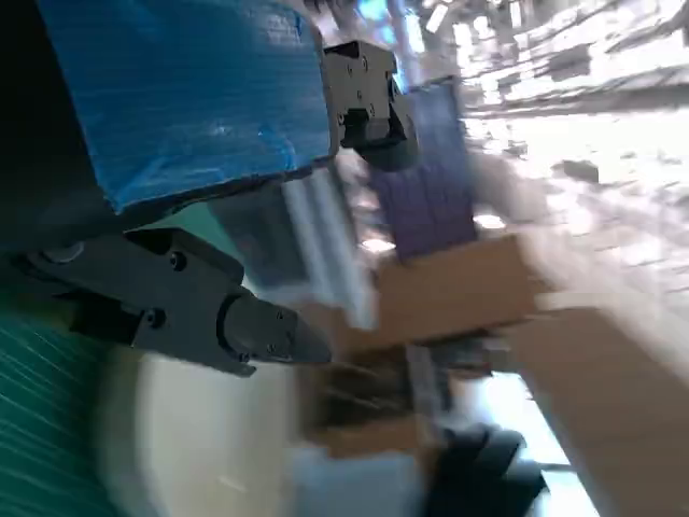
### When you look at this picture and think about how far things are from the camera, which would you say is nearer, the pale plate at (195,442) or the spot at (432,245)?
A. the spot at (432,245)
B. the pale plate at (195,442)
B

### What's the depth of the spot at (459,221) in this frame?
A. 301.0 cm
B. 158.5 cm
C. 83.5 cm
B

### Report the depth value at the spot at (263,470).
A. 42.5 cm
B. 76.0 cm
A

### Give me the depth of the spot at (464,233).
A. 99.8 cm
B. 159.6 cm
B

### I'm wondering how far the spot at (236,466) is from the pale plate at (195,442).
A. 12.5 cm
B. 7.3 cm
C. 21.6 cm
B

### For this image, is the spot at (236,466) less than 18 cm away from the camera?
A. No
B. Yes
A

